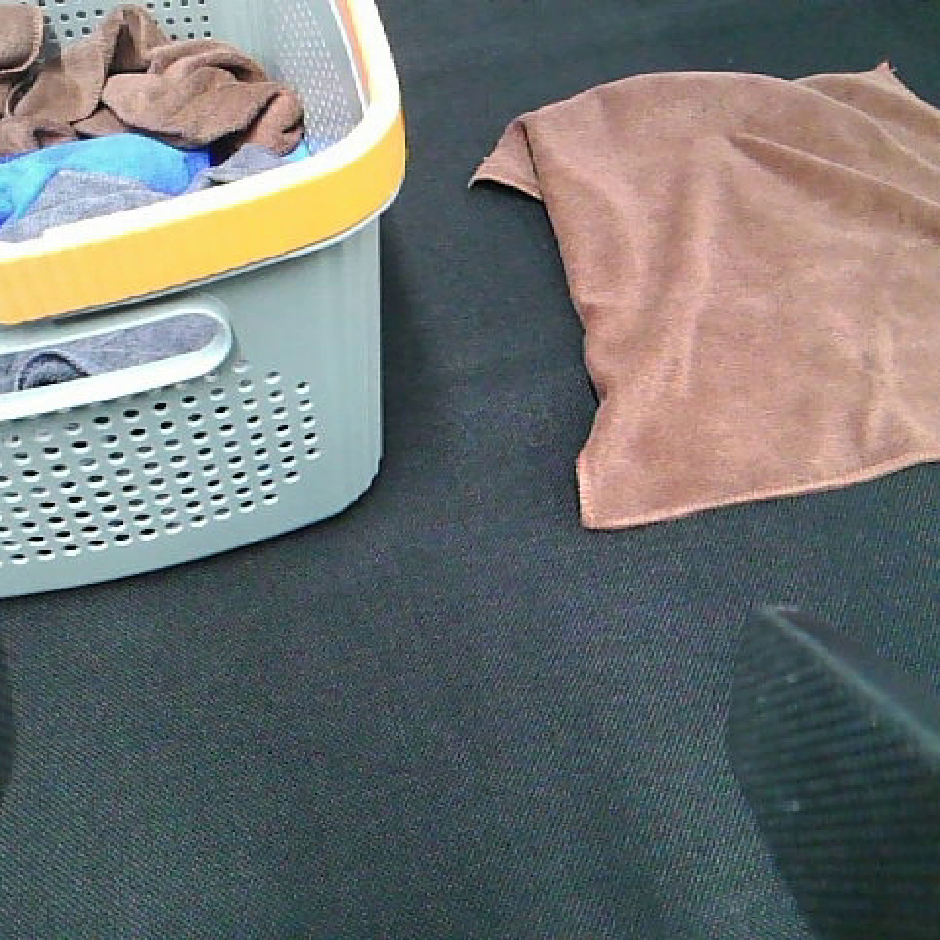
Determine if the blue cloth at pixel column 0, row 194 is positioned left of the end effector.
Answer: Yes
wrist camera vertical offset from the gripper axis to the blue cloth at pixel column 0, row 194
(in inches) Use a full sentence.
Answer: For the arm to point straight at the blue cloth at pixel column 0, row 194, its up/down shift in the gripper's own frame is 0.4 inches up.
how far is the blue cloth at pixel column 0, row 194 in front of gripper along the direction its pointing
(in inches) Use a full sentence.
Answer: The forward distance from the fingertips along the approach axis to the blue cloth at pixel column 0, row 194 is 15.3 inches.
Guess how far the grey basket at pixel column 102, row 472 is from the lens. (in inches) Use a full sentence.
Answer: Relative to the camera, the grey basket at pixel column 102, row 472 sits at a depth of 14.2 inches.
